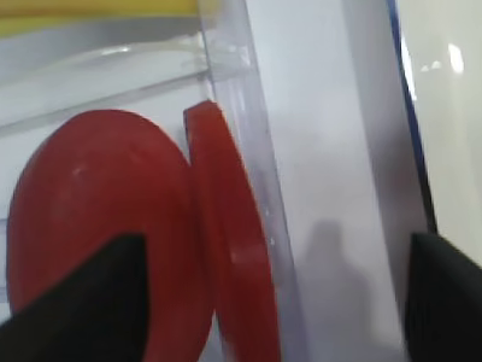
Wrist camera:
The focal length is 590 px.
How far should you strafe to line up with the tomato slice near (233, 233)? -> Seen from the wrist camera, the tomato slice near (233, 233) is offset from the fingertips by 0.4 inches to the left.
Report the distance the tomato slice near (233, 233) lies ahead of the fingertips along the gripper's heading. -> To be level with the tomato slice near (233, 233), the gripper must still advance 0.3 inches.
